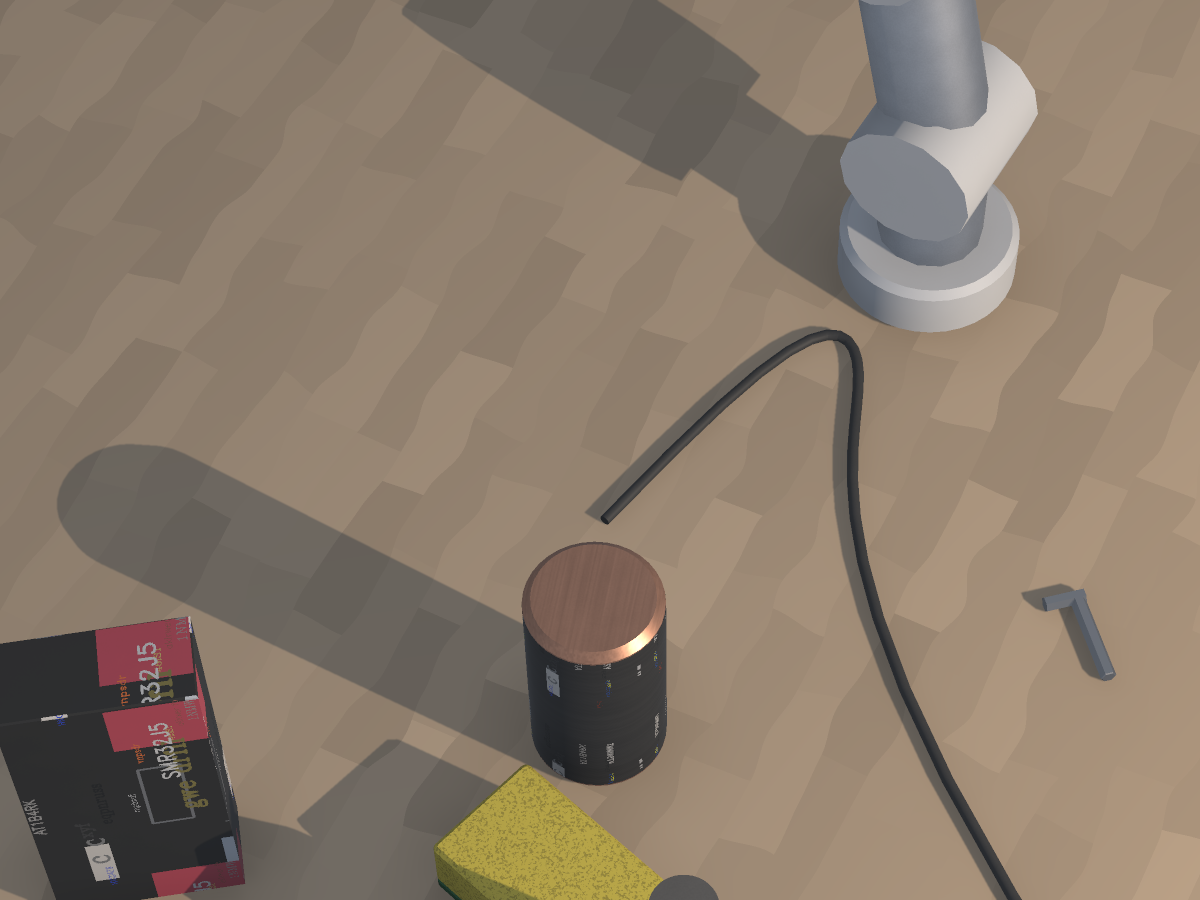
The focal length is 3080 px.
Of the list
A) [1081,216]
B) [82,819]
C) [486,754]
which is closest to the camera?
[82,819]

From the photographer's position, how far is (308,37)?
176.7cm

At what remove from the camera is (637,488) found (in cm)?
157.8

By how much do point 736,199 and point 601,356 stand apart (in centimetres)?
13.0

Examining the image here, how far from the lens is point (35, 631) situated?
1542mm

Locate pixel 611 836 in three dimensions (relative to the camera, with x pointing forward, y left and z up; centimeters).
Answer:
(142.9, -0.5, -17.9)

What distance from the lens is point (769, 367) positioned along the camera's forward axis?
1.621 m

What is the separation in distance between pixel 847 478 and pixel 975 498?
66mm

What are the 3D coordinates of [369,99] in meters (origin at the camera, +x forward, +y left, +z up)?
(1.739, 0.130, 0.198)

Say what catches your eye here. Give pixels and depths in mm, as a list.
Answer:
- can (596,662): 1387 mm

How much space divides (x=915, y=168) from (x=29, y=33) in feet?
1.801

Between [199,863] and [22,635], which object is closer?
[199,863]

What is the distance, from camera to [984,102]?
1542mm

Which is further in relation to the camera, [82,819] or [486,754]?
[486,754]

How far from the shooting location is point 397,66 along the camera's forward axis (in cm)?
175.3

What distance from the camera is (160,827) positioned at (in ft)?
4.598

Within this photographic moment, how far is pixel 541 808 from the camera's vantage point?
1437 mm

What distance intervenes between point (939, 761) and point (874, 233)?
0.304 meters
